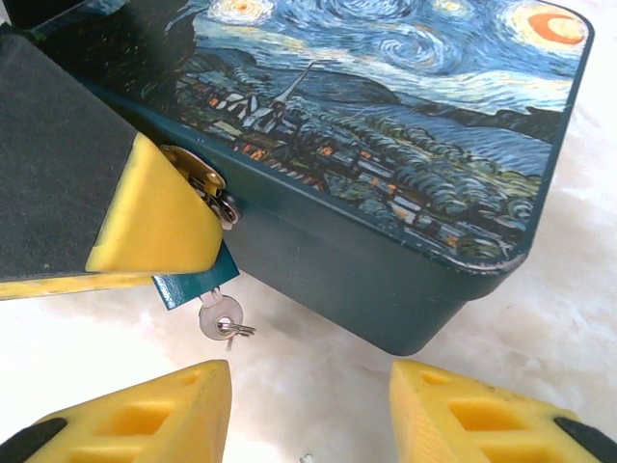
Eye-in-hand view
Tell me how far it is between the worktop at (540, 318) and the padlock at (198, 281). Report lengths in millimetres. Reply in plain English.
Answer:
Roughly 156 millimetres.
How far is pixel (108, 417) from pixel (288, 214) in millimetres? Reply in plain English.
Answer:
61 millimetres or so.
How far back from the lens is the worktop at (540, 318) in millimetres? Reply in plain English.
Answer:
I'd say 175 millimetres.
What's the camera depth reading for the padlock at (198, 281) in millimetres? Reply in plain English.
Answer:
It's 113 millimetres away.
How much distance lies between pixel (190, 372) and pixel (581, 208), point to point in millimetres? Reply in plain English.
Answer:
About 210 millimetres.
